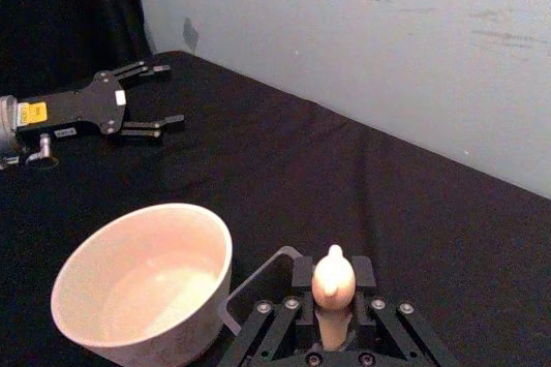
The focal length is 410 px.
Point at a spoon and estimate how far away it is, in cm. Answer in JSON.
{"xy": [334, 289], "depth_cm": 13.8}
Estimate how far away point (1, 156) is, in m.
0.38
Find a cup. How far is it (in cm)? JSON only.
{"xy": [145, 283], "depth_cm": 35.5}
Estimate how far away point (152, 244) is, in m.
0.36
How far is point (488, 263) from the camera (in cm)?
36.3
